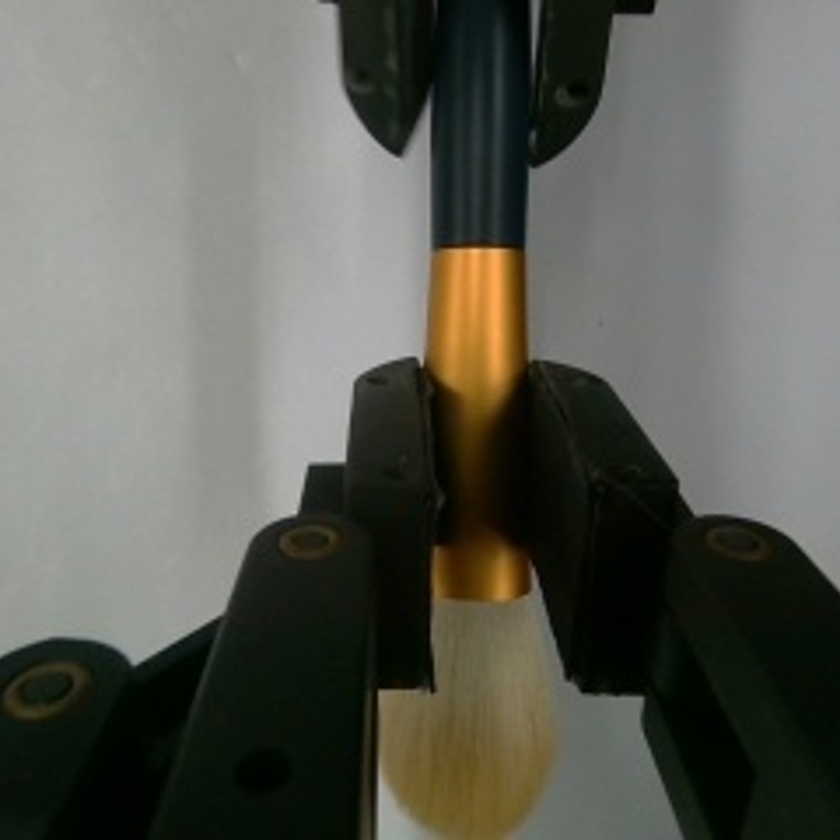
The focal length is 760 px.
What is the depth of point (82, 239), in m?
0.170
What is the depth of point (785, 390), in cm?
18.8
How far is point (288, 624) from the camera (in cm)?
6.1
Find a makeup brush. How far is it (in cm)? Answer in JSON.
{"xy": [467, 733], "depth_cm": 9.2}
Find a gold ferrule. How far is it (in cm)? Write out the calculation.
Position in the image: (477, 285)
Endpoints: (476, 249), (481, 599)
Size in pixels = √((481 - 476)² + (599 - 249)²) = 350 px
True size ≈ 4.0 cm
Distance from the camera = focal length · true size / size in pixels = 760 · 4.0 / 350 = 8.7 cm
